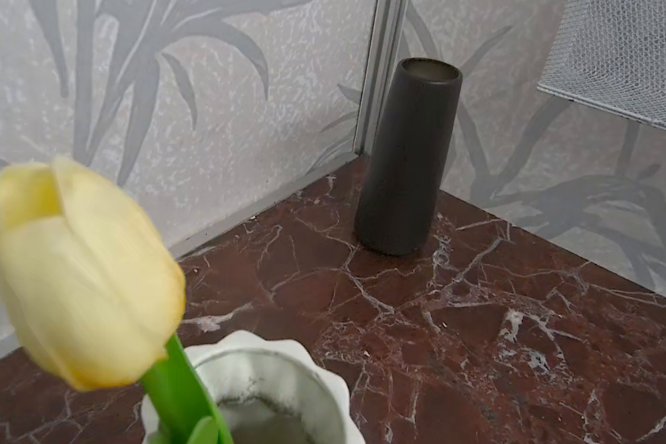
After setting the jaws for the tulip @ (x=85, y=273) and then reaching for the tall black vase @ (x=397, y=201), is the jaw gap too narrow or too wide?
too narrow
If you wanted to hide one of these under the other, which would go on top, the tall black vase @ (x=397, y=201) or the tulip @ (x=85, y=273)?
the tall black vase
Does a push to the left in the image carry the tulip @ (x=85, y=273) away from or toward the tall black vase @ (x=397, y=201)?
away from
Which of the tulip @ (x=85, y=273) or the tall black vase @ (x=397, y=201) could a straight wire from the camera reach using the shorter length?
the tulip
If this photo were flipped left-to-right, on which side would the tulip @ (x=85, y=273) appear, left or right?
right
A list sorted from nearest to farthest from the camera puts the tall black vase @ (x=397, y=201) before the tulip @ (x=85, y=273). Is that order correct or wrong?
wrong
